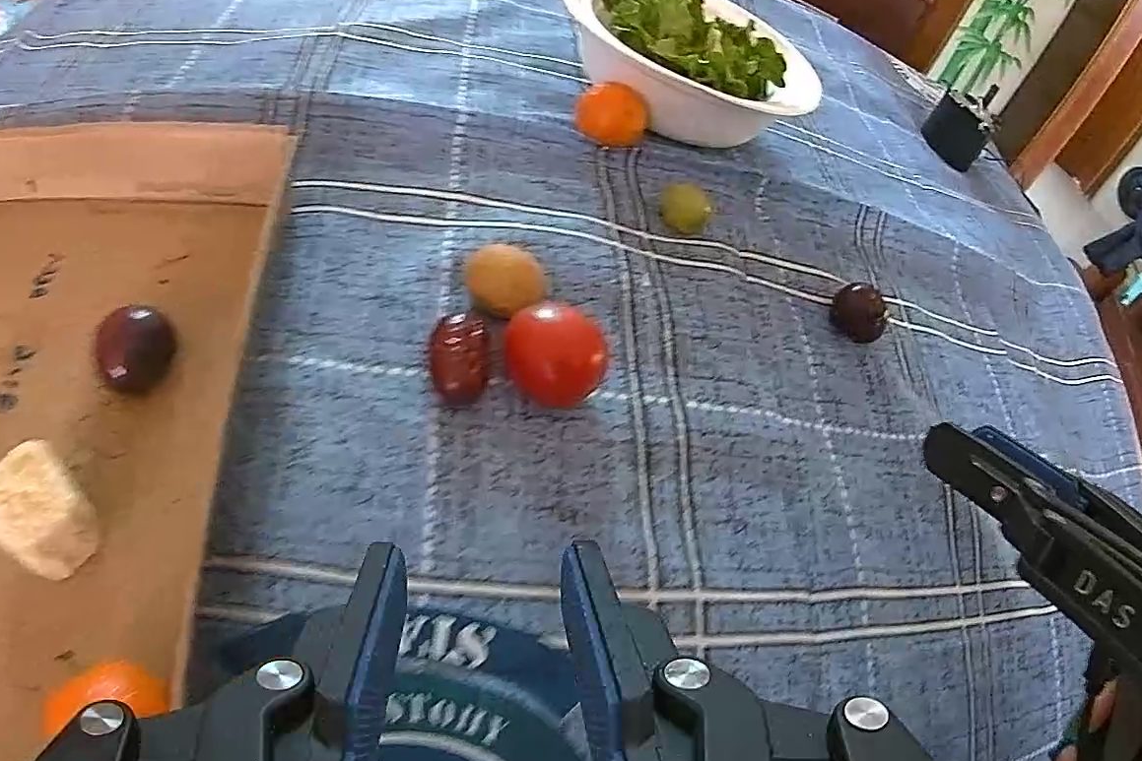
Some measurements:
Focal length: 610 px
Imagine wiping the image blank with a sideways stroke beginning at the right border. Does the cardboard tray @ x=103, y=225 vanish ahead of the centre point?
no
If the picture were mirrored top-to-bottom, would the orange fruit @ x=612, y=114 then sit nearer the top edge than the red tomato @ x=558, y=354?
no
